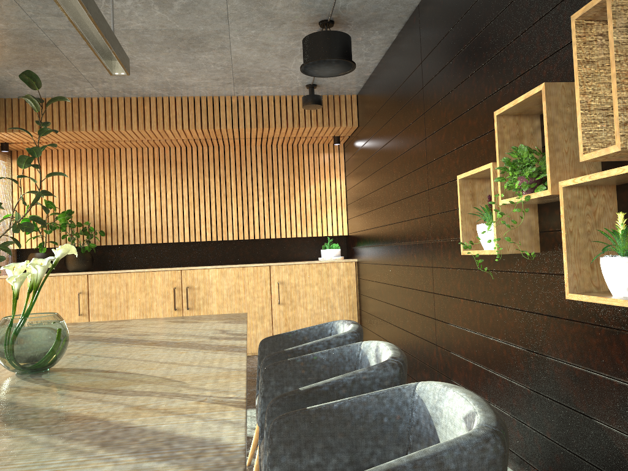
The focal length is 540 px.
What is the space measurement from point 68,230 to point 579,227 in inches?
289

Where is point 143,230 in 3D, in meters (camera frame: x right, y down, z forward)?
(-2.52, -0.07, 8.03)

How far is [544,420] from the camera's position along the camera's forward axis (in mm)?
2929

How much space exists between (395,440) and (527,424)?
1633 millimetres

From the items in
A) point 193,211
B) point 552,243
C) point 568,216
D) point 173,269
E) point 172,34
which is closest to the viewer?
point 568,216

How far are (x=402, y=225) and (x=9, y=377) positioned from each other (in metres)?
3.92

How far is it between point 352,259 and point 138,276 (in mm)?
3060

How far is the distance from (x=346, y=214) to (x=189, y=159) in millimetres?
2530

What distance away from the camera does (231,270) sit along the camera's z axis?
7574mm

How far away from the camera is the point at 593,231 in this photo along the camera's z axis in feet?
7.45

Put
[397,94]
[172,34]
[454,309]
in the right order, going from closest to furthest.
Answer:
[454,309] → [172,34] → [397,94]

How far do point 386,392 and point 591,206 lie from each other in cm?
120

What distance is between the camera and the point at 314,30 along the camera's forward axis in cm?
517

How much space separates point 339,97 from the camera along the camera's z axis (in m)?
7.38

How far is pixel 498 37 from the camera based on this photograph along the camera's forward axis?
328cm

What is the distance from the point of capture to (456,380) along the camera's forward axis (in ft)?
13.7

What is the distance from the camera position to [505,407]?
3.39m

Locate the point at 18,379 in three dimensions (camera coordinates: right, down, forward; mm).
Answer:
(-1189, 578, 2186)

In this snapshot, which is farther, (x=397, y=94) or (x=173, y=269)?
(x=173, y=269)

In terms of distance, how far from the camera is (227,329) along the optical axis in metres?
3.43

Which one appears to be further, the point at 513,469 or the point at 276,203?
the point at 276,203

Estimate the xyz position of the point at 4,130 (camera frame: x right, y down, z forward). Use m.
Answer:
(-3.86, -1.31, 6.78)

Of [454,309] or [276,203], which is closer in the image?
[454,309]
